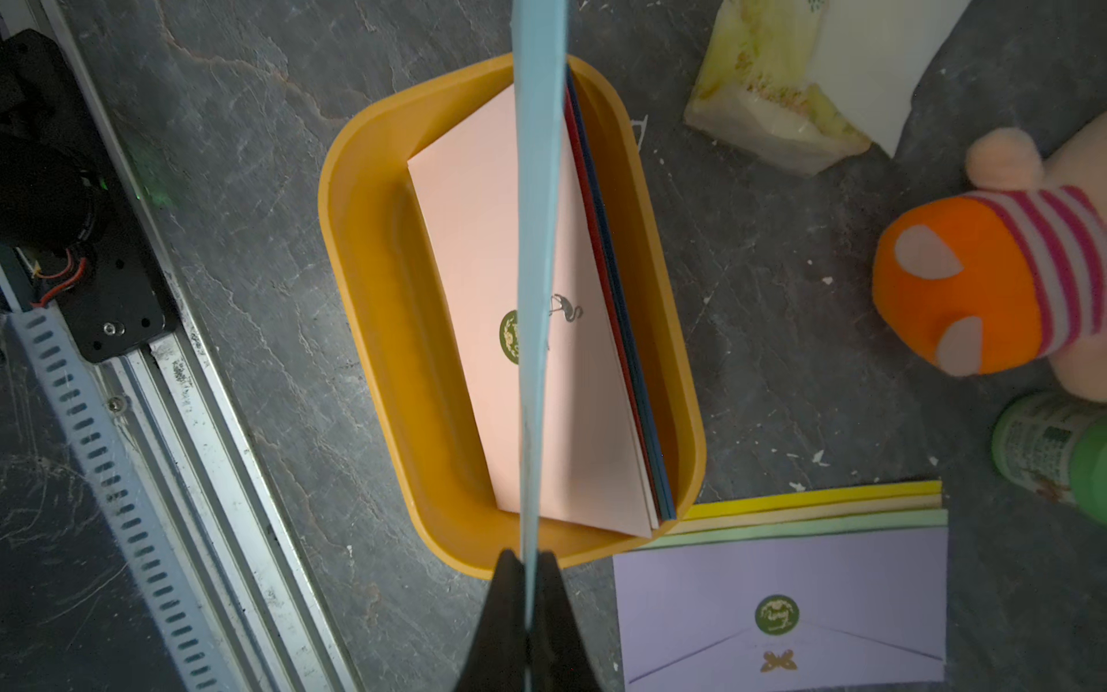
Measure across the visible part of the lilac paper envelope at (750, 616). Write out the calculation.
Real size ≈ 22.7 cm
Edge pixels: (619, 625), (945, 603)
Size in the image = √((945 − 619)² + (625 − 603)²) = 327 px
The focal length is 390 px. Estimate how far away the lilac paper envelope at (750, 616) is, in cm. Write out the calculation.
Depth = focal length × real size ÷ size in the image = 390 × 22.7 ÷ 327 = 27.1 cm
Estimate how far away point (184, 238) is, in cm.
27.1
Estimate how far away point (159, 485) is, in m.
0.288
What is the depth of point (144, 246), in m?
0.269
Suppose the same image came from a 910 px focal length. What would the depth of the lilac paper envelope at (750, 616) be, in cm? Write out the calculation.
Depth = focal length × real size ÷ size in the image = 910 × 22.7 ÷ 327 = 63.2 cm
